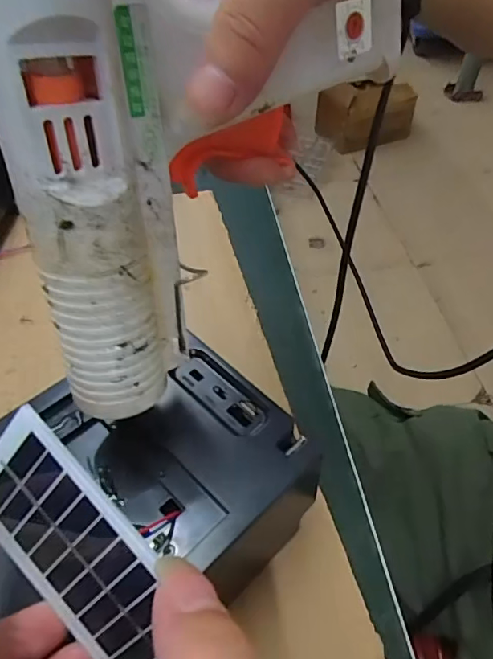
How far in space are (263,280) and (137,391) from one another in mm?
225

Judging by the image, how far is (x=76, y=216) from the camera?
0.159m

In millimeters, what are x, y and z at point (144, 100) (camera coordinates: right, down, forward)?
(-32, -73, 160)

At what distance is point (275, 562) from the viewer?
268 mm

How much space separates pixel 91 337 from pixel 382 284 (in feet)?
4.349

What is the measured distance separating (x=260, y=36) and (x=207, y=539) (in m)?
0.182

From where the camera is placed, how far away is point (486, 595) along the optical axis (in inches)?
15.92

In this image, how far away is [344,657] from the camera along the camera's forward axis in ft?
0.788

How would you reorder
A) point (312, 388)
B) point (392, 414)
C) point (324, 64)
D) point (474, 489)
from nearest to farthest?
1. point (324, 64)
2. point (312, 388)
3. point (474, 489)
4. point (392, 414)

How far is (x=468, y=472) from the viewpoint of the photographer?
473 mm

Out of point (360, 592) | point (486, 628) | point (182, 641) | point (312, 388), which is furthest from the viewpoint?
point (486, 628)

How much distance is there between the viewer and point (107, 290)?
0.577ft

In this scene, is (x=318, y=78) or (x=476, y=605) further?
(x=476, y=605)

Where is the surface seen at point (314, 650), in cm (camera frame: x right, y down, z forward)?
(3.3, 15.4, 24.3)

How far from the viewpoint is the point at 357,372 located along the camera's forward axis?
127.7 centimetres

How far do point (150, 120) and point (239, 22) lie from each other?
0.134ft

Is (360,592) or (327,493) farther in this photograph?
(327,493)

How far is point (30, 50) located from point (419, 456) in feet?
1.520

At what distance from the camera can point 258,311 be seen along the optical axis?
0.387 metres

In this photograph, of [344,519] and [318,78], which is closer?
[318,78]

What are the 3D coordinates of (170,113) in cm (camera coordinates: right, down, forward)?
(-2.5, -7.1, 16.6)

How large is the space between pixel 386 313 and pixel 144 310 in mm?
1270

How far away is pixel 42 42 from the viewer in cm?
13.4
